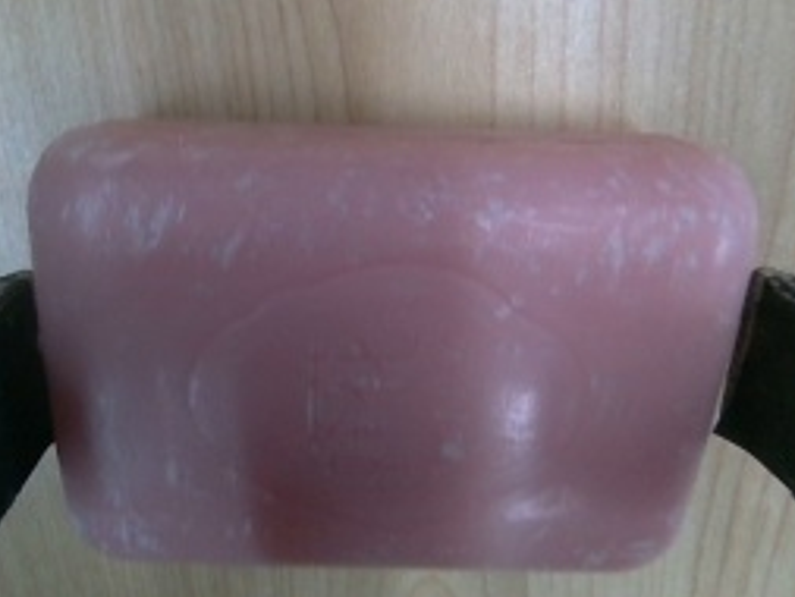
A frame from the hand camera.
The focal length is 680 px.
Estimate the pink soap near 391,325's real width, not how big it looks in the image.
4.8 cm.
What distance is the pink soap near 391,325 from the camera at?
6.7 cm.
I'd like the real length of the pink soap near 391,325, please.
7.1 cm.
